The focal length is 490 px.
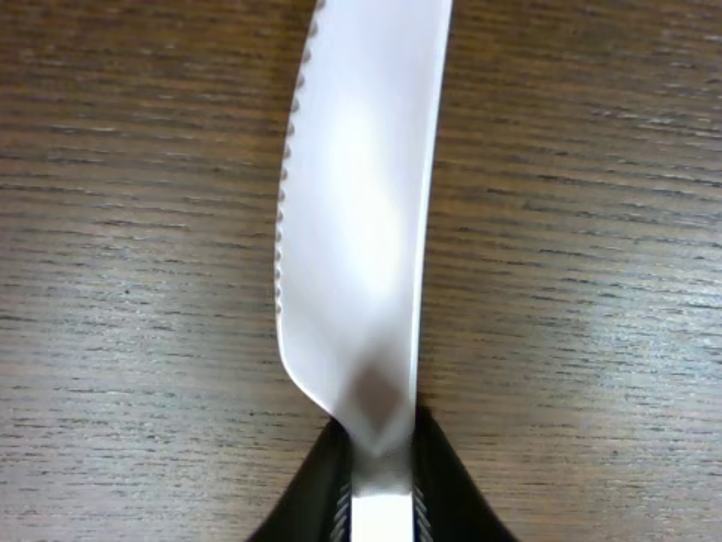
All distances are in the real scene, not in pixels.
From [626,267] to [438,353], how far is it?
0.034 m

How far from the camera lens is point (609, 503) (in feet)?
0.348

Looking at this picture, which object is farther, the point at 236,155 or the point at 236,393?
the point at 236,393

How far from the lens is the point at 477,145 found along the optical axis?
0.067 metres

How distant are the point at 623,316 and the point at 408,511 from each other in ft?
0.181

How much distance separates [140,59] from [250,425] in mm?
67

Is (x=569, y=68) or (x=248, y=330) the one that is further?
(x=248, y=330)

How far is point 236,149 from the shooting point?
6.9 cm

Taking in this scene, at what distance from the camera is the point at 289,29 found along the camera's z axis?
0.201ft

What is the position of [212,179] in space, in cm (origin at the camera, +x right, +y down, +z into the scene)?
(-2.1, -1.3, 7.2)

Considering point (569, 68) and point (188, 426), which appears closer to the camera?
point (569, 68)

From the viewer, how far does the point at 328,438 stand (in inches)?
3.28

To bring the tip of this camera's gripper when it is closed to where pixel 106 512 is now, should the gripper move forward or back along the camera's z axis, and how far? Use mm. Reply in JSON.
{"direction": "forward", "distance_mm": 20}

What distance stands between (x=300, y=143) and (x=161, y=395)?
0.057 meters

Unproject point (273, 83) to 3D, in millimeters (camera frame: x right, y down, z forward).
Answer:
(-11, -25, 64)

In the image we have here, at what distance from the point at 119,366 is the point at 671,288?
9.7 centimetres

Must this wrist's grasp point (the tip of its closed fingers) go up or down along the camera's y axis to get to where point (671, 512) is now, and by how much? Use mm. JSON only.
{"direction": "down", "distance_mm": 21}

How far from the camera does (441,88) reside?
0.063 metres

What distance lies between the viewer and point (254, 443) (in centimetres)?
10.1

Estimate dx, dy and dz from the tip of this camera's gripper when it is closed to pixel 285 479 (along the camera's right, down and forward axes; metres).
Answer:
(-0.020, 0.011, 0.011)

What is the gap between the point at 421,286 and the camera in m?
0.079

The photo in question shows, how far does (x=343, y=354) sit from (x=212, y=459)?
0.043 meters

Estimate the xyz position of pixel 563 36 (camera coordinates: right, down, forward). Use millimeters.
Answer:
(25, -29, 59)

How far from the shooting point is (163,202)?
0.074 meters

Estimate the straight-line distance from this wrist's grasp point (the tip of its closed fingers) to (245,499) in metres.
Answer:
0.038
